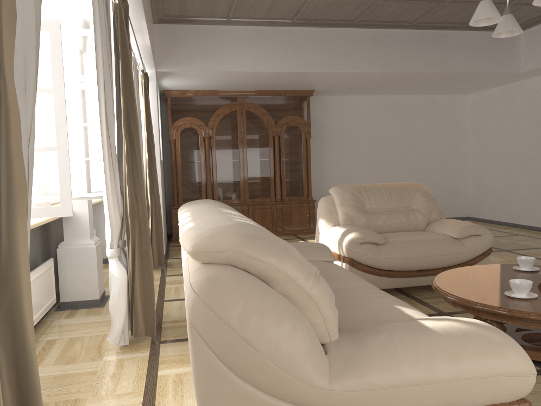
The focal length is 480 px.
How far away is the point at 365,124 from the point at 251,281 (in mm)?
7491

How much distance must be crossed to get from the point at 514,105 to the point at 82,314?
705 cm

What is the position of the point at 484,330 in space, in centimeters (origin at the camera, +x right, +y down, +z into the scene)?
(67, 40, 150)

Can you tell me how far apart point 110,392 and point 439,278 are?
1910 mm

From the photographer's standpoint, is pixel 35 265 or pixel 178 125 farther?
pixel 178 125

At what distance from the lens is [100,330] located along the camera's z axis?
3320mm

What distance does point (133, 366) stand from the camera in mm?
2683

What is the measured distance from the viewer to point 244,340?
1.28 meters

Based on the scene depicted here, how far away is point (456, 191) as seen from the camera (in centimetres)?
890

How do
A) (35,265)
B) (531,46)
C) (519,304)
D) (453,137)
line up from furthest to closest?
(453,137) > (531,46) > (35,265) > (519,304)

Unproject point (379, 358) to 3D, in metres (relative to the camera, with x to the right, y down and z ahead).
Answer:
(0.31, 0.44, 1.37)

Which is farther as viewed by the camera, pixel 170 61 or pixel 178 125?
pixel 178 125

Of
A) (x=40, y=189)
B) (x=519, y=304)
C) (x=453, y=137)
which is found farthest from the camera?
(x=453, y=137)

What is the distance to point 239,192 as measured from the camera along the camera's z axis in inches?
298

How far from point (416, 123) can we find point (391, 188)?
15.0ft

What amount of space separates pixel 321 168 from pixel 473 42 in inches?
120

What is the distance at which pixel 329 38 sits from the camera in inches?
245

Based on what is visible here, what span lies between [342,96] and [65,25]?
544 cm

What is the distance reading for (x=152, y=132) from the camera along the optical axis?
17.3 feet

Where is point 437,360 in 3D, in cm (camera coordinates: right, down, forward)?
(48, 45, 139)

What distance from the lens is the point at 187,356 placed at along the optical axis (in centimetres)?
280

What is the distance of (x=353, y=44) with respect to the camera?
20.6ft

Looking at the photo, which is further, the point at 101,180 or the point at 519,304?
the point at 101,180
